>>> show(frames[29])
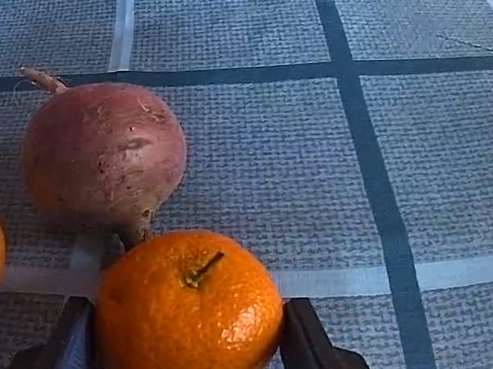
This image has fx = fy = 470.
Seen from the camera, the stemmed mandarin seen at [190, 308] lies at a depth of 10.0cm.
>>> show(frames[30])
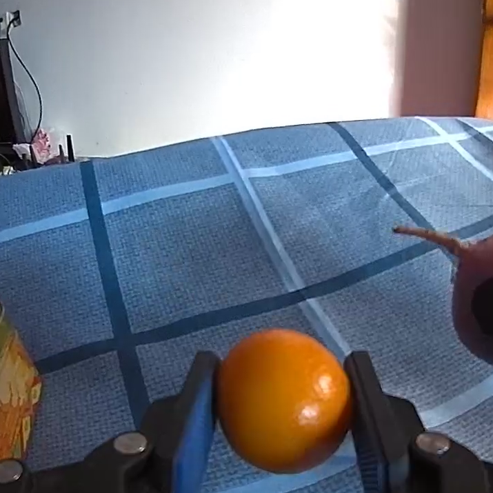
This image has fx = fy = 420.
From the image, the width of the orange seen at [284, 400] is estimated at 3.4cm.
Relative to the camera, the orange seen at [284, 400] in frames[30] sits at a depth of 9.3cm.
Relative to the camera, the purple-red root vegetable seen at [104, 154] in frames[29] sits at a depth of 13.1cm.
